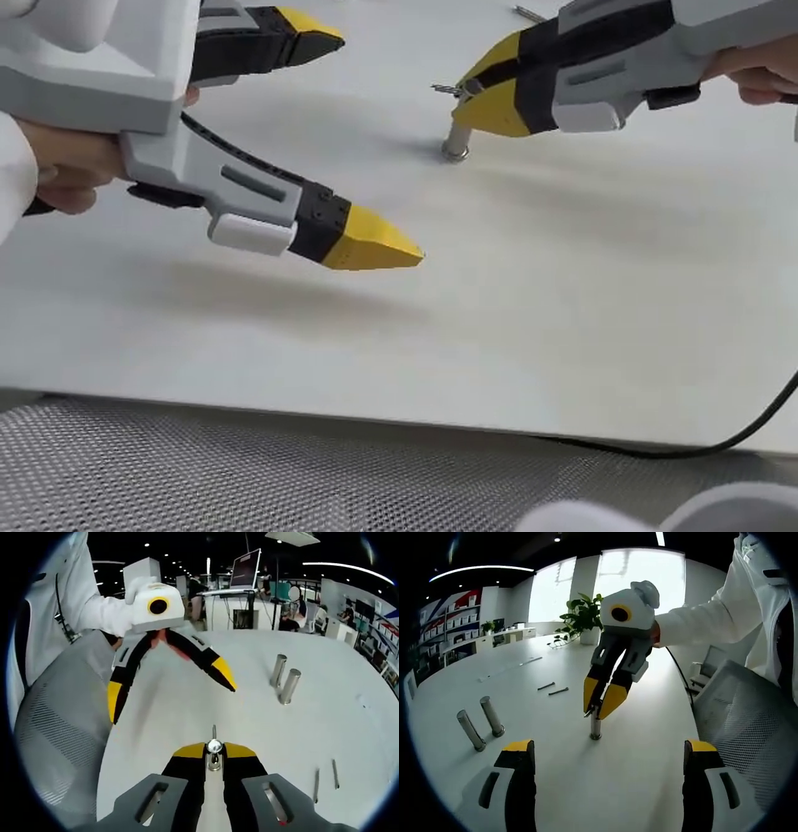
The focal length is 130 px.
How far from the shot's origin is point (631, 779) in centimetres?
13.2

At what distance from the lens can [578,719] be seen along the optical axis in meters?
0.223

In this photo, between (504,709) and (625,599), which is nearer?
(625,599)

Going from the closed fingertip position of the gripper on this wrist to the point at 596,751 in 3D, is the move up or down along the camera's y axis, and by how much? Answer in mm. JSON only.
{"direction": "down", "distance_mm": 35}

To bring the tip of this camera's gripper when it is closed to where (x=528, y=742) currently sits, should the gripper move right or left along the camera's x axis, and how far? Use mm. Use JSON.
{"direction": "left", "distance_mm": 69}

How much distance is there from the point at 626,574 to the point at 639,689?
8.689 ft

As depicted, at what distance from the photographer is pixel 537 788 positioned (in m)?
0.102

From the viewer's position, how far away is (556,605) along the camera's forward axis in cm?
278.9

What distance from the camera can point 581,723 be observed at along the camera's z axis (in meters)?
0.215

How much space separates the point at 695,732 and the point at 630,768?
16.4 cm

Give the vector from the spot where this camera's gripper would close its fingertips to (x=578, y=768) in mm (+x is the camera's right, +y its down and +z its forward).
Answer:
(-40, 47, 25)

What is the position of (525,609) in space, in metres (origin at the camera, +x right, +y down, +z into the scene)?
(-2.684, -2.462, 3.195)

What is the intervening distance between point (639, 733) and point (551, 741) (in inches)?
5.67

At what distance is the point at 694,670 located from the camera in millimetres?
1745

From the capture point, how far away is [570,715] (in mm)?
230

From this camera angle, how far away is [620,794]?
0.373 feet

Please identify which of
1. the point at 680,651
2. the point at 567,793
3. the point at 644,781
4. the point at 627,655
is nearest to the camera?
the point at 567,793

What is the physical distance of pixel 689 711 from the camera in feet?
0.914

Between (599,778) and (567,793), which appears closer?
(567,793)

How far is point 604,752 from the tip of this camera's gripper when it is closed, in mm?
65

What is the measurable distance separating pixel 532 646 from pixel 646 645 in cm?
76.5

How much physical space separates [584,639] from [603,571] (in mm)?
2369

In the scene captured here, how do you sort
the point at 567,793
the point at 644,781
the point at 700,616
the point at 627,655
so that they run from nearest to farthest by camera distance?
the point at 567,793 < the point at 644,781 < the point at 627,655 < the point at 700,616

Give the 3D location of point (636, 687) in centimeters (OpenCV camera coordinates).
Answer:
(8.1, 0.8, 36.0)

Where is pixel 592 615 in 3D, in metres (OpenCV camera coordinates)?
(-0.093, -0.450, 0.760)

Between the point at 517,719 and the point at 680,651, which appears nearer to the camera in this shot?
the point at 517,719

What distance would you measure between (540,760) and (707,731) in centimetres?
31.1
